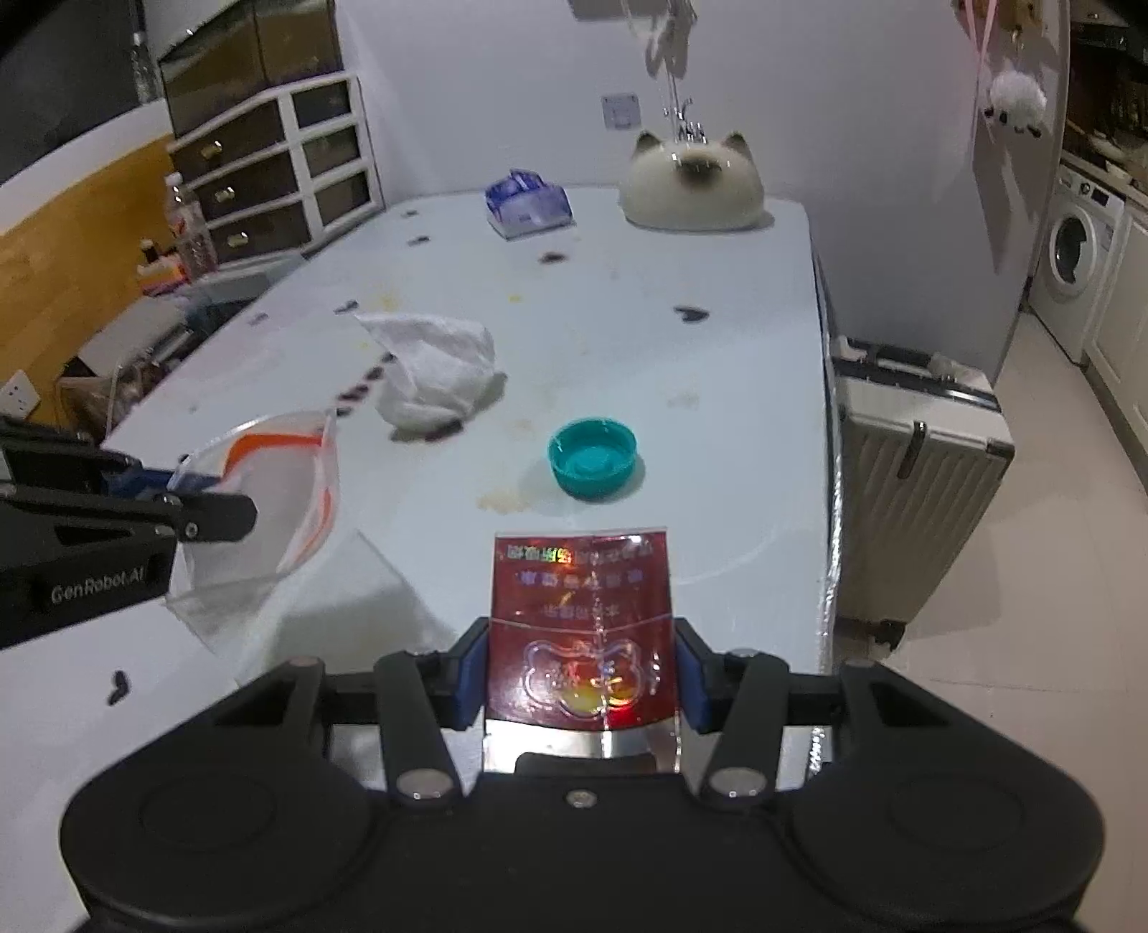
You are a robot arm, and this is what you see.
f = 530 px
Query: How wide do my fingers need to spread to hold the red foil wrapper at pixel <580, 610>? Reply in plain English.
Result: Looks like 4.6 cm.
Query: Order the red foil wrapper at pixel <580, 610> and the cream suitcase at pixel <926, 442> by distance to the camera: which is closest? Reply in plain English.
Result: The closer one is the red foil wrapper.
